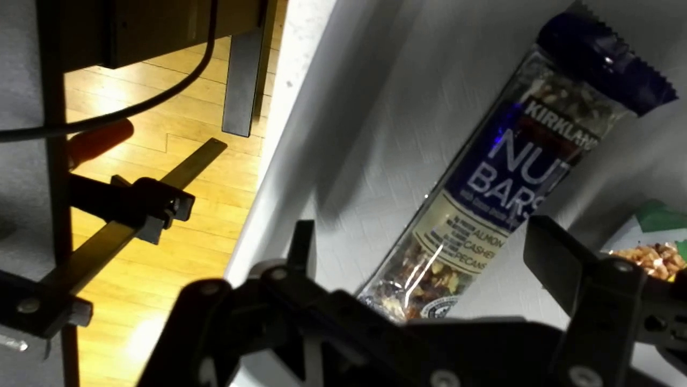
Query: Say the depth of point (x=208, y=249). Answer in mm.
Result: 1283
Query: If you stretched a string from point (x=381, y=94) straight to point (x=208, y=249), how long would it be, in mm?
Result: 1249
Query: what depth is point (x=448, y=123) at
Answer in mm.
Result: 152
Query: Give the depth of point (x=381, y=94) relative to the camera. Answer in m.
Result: 0.148
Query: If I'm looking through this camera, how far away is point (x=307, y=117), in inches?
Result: 5.5
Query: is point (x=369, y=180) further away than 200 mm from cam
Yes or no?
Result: no
